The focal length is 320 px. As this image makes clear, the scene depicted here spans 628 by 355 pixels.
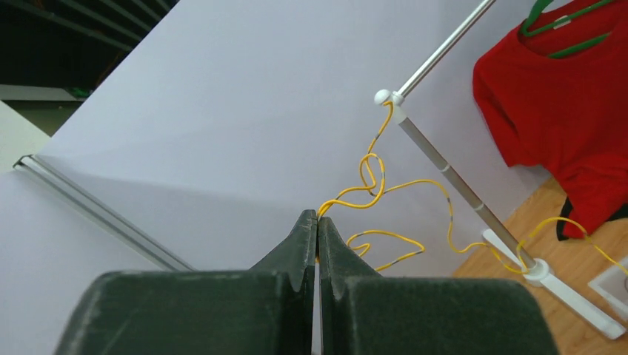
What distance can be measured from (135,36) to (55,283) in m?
3.321

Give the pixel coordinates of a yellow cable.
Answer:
(370,177)

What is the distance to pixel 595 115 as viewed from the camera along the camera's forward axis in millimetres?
676

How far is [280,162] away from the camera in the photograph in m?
0.735

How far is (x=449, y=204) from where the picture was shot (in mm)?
837

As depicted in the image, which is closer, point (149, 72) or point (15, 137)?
point (149, 72)

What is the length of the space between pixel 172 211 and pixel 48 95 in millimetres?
2805

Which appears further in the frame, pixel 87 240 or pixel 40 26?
pixel 40 26

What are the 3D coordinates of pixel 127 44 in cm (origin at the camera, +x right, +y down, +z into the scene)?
(-189.8, -135.4, 312.7)

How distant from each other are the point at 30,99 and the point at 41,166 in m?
2.512

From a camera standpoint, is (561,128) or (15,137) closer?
(561,128)

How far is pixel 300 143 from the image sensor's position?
2.407ft

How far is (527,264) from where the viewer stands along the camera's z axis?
0.686 meters

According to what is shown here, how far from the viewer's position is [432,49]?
2.423 feet

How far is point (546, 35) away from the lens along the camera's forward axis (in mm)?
614

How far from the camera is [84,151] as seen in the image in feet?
2.136

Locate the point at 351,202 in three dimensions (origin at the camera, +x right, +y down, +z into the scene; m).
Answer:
(0.078, 0.053, 0.789)

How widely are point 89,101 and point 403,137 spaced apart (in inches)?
26.84
